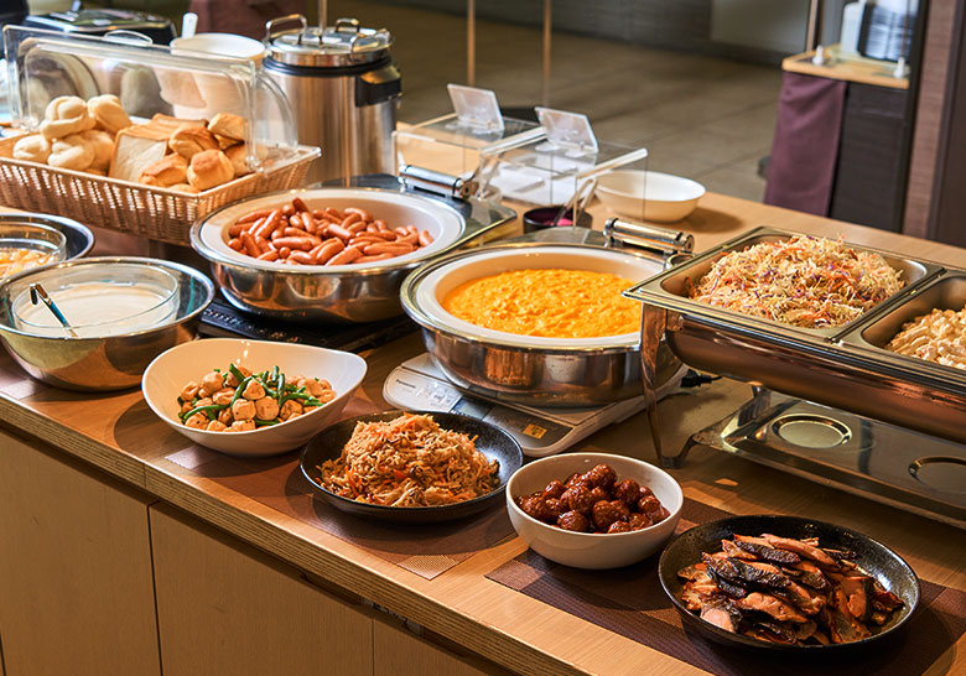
1. Check whether the distance from the camera to the white ceramic bowl @ (258,360) exceeds 0.9 m.
(A) No
(B) Yes
B
2. So which is further, pixel (336,274) or pixel (668,581)?
(A) pixel (668,581)
(B) pixel (336,274)
B
3. What distance is the round chafing dish @ (526,352) from the camera at?
(A) 1.84 m
(B) 0.99 m
A
4. I want to know how far the white ceramic bowl @ (258,360) is from the round chafing dish @ (526,352).
(A) 0.58 m
(B) 0.12 m
(C) 0.35 m
(D) 0.21 m
C
5. Distance from camera to the black oval plate @ (789,528): does it exceed 4 m?
(A) Yes
(B) No
B
6. depth from camera for pixel (419,204)
(A) 2.32 m
(B) 1.49 m
A
